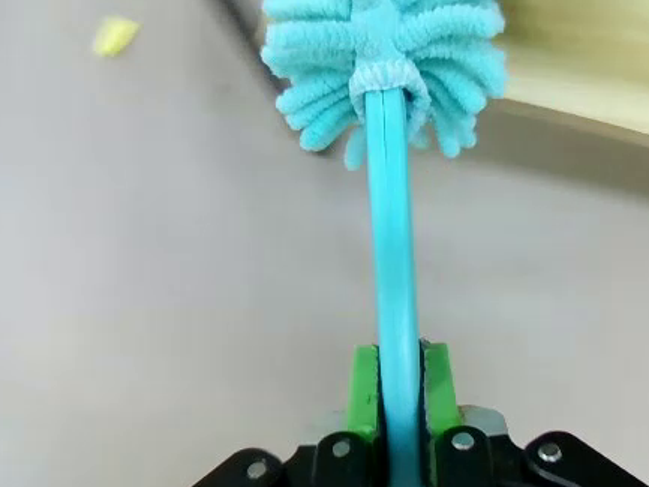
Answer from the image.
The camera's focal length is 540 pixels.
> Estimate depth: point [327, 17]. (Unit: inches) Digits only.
5.1
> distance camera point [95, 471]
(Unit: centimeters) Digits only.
37.6
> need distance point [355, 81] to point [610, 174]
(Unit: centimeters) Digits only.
29.2
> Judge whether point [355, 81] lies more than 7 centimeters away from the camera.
Yes.
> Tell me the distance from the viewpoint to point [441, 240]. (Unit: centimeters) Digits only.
35.8
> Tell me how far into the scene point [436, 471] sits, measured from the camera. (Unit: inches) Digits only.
3.8
